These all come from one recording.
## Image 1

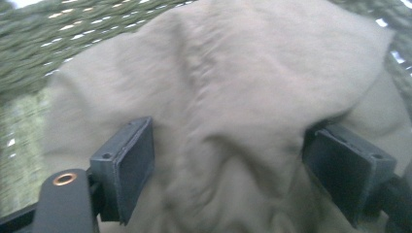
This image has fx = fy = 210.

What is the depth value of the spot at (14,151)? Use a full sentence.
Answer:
The picture puts the spot at (14,151) at a depth of 183 mm.
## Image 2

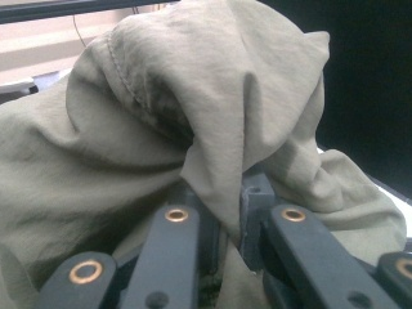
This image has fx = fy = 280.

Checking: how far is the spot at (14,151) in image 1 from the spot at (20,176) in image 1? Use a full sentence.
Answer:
The 3D distance between the spot at (14,151) in image 1 and the spot at (20,176) in image 1 comes to 25 mm.
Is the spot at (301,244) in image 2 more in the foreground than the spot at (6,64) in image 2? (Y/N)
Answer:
Y.
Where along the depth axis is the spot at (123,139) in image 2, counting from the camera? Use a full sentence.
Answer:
The picture puts the spot at (123,139) in image 2 at a depth of 99 mm.
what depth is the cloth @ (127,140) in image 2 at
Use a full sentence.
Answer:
Relative to the camera, the cloth @ (127,140) in image 2 sits at a depth of 100 mm.
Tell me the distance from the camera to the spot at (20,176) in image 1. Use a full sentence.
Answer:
In camera coordinates, the spot at (20,176) in image 1 has a depth of 174 mm.
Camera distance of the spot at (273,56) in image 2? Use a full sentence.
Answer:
The camera sees the spot at (273,56) in image 2 at a depth of 99 mm.
